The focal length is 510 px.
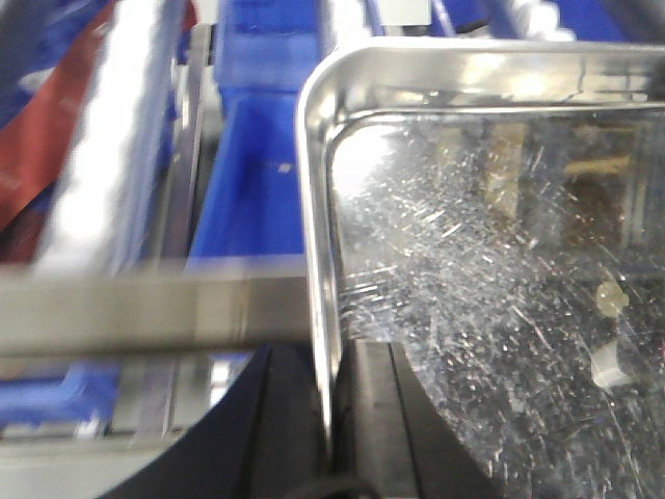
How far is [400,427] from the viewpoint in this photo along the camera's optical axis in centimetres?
8.2

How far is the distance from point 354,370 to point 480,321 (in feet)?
0.302

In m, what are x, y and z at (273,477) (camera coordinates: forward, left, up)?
(0.072, 0.006, -0.035)

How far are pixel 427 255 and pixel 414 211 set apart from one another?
1.7 centimetres

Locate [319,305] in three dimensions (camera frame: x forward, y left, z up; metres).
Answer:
(0.141, 0.000, -0.022)

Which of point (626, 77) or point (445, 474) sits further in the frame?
point (626, 77)

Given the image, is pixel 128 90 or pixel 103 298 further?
pixel 128 90

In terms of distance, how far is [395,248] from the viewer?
18.1 cm

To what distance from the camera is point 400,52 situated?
7.11 inches

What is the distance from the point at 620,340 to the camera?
0.608ft

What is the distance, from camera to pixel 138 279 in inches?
9.91

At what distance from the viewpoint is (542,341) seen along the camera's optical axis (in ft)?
0.582

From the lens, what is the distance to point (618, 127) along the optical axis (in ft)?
0.714

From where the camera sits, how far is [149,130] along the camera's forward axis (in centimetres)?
31.4

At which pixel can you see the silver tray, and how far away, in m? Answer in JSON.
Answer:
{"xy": [499, 312], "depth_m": 0.177}

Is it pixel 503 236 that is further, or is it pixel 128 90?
pixel 128 90

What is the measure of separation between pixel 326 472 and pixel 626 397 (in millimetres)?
143

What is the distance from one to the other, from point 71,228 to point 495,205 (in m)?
0.209
